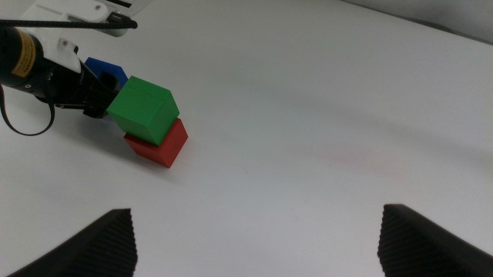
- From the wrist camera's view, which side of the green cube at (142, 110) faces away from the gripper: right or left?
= left
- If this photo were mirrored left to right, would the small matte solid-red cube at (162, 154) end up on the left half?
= no
